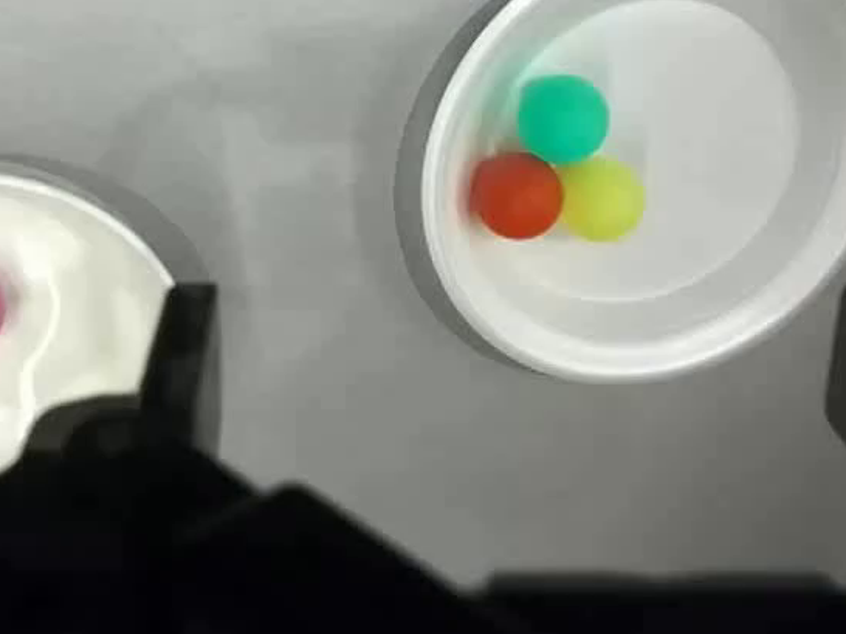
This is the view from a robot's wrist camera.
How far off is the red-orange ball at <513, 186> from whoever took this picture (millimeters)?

491 mm

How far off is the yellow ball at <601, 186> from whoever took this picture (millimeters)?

510 mm

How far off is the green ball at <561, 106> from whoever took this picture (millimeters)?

496 mm

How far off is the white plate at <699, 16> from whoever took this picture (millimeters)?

511 mm

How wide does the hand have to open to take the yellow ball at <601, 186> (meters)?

0.035 m

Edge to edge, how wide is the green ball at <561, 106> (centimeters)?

3.8 cm

